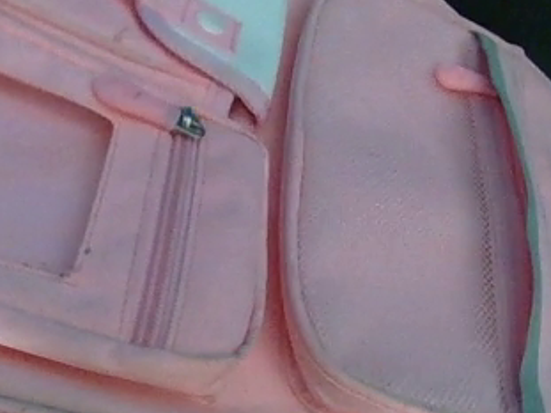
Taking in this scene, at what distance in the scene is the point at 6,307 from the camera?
16.7 centimetres

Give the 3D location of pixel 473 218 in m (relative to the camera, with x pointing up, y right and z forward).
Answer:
(-0.006, 0.080, 0.292)

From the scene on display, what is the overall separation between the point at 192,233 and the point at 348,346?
0.203 ft

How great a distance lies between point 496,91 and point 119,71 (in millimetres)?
184

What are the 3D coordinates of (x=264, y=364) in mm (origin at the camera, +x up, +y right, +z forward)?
(-50, -3, 216)

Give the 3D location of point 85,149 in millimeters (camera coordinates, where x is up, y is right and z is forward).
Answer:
(18, -60, 216)

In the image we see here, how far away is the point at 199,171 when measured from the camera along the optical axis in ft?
0.748

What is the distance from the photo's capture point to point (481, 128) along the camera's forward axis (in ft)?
1.074

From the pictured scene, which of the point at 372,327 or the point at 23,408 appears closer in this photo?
the point at 23,408

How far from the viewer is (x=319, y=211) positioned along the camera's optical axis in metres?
0.256

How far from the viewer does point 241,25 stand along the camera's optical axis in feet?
0.947

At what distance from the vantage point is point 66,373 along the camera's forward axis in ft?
0.566

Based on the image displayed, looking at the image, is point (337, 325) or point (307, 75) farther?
point (307, 75)

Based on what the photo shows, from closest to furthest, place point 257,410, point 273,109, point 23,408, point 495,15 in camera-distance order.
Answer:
1. point 23,408
2. point 257,410
3. point 273,109
4. point 495,15

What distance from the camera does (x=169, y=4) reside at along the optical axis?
10.70 inches

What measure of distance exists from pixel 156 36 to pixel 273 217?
0.080 meters

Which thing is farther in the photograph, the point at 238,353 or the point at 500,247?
the point at 500,247

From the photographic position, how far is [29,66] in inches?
8.72

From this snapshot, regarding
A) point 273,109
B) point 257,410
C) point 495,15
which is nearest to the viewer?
point 257,410

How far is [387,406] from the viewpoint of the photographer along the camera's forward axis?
215 mm

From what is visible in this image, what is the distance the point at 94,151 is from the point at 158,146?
0.022 metres

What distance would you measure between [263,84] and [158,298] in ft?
0.376
